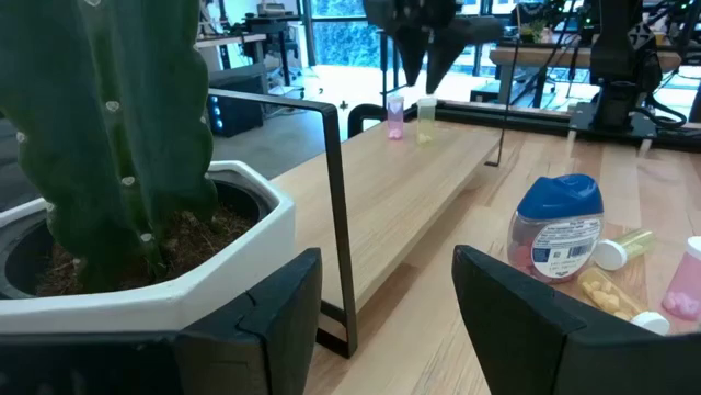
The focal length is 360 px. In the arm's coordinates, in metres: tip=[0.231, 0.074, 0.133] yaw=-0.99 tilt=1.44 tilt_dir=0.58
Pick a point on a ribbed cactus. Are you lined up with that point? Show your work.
Ribbed cactus: pixel (103, 69)
Going straight down, the gripper lands: below the picture
Offset right in the picture: about -0.089 m
Offset up in the picture: about 0.028 m
Picture right, in the arm's axes = (cos(yaw), sin(yaw)) = (cos(-0.99), sin(-0.99)) = (0.549, -0.836)
Picture up, in the arm's axes = (-sin(yaw), cos(yaw)) = (0.836, 0.549)
Move = offset right * picture right + offset up * picture up = -0.089 * (0.549, -0.836) + 0.028 * (0.836, 0.549) = (-0.025, 0.090) m
Goal = tip + move = (0.231, 0.074) + (-0.025, 0.090) = (0.206, 0.164) m
Length of the move = sqrt((-0.025)^2 + 0.090^2) = 0.093 m
Lined up (within 0.02 m)? 0.093 >= 0.02, so no
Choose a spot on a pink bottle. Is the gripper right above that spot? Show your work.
Pink bottle: pixel (682, 296)
Going straight down, the gripper lands: below the picture
Offset right in the picture: about 0.243 m
Offset up in the picture: about 0.123 m
Picture right, in the arm's axes = (cos(yaw), sin(yaw)) = (cos(-0.99), sin(-0.99)) = (0.549, -0.836)
Picture up, in the arm's axes = (-sin(yaw), cos(yaw)) = (0.836, 0.549)
Move = offset right * picture right + offset up * picture up = 0.243 * (0.549, -0.836) + 0.123 * (0.836, 0.549) = (0.236, -0.136) m
Goal = tip + move = (0.231, 0.074) + (0.236, -0.136) = (0.467, -0.062) m
Length of the move = sqrt(0.236^2 + (-0.136)^2) = 0.272 m
Lined up (within 0.02 m)? 0.272 >= 0.02, so no
